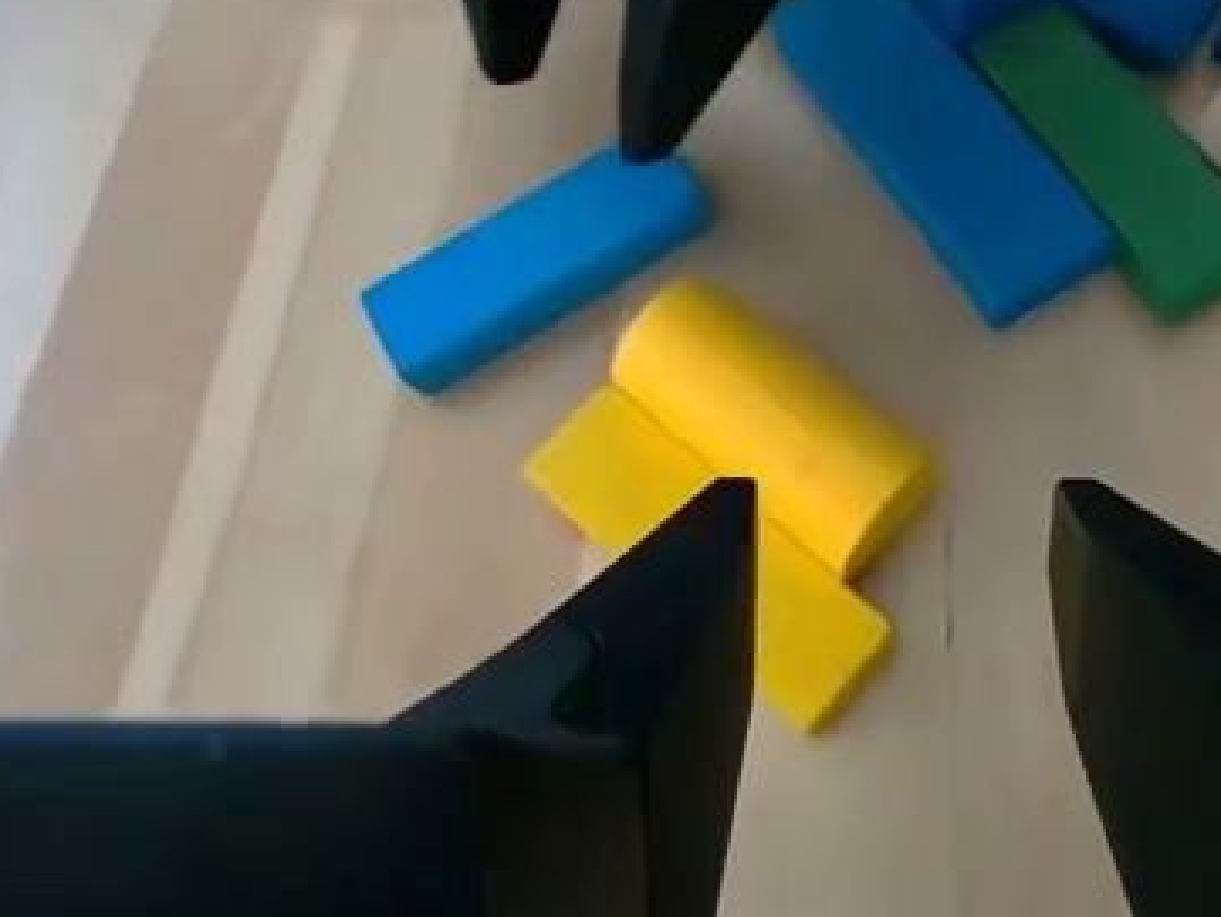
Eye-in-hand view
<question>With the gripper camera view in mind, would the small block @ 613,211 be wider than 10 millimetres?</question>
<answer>yes</answer>
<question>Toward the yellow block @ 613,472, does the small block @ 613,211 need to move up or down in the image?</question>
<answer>down</answer>
